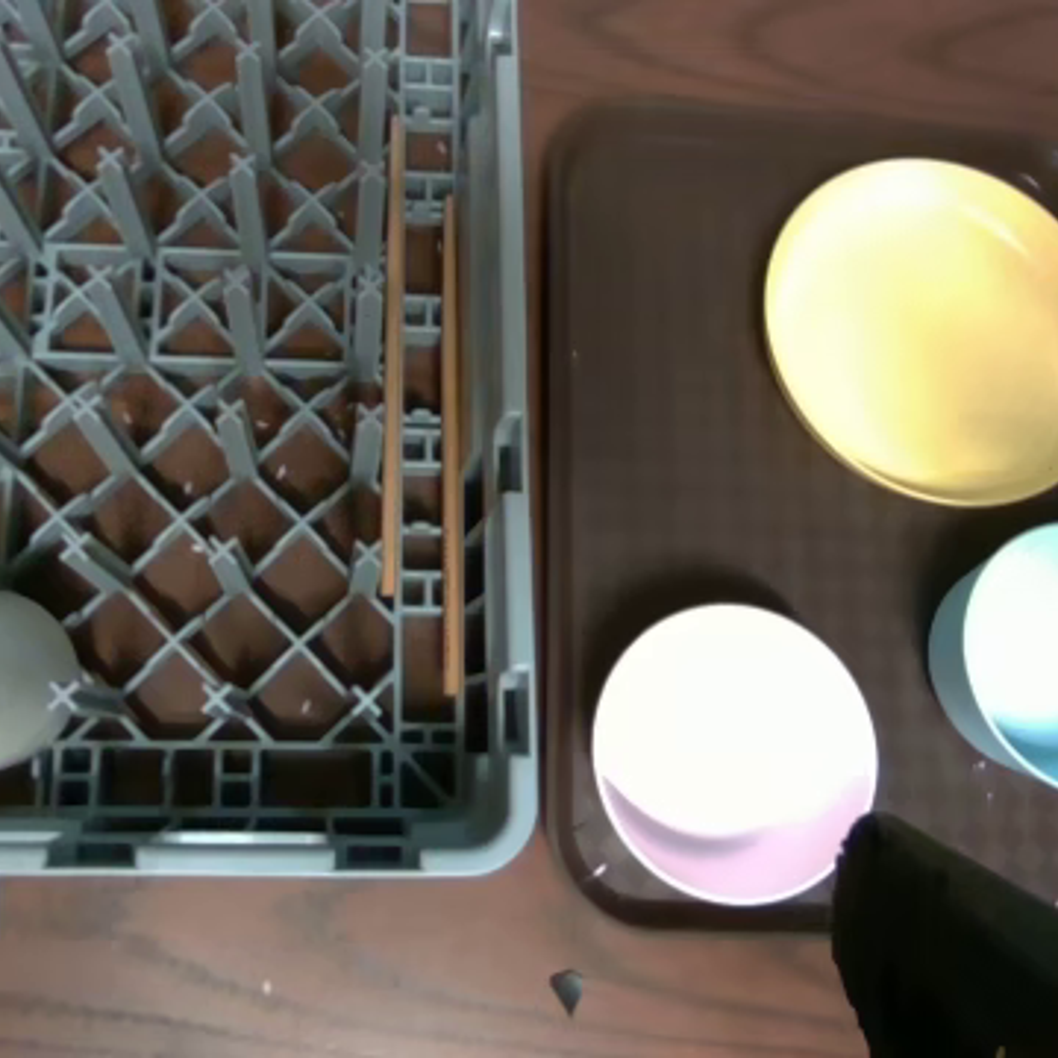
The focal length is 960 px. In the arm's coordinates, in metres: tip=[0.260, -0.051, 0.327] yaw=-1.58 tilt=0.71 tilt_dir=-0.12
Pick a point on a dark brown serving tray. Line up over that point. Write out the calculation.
Dark brown serving tray: at (703, 509)
Spot straight below the gripper: (325, 793)
Offset right in the image ≈ 0.178 m
Offset up in the image ≈ 0.132 m
Image right, in the arm's axes = (cos(yaw), sin(yaw)) = (cos(-1.58), sin(-1.58)) = (-0.009, -1.000)
Image up, in the arm's axes = (-sin(yaw), cos(yaw)) = (1.000, -0.009)
Move = offset right · image right + offset up · image up = 0.178 · (-0.009, -1.000) + 0.132 · (1.000, -0.009) = (0.130, -0.179) m
Goal = tip + move = (0.260, -0.051) + (0.130, -0.179) = (0.390, -0.230) m
Distance to move = √(0.130² + (-0.179)²) = 0.221 m
Already lined up (within 0.02 m)? 0.221 ≥ 0.02, so no
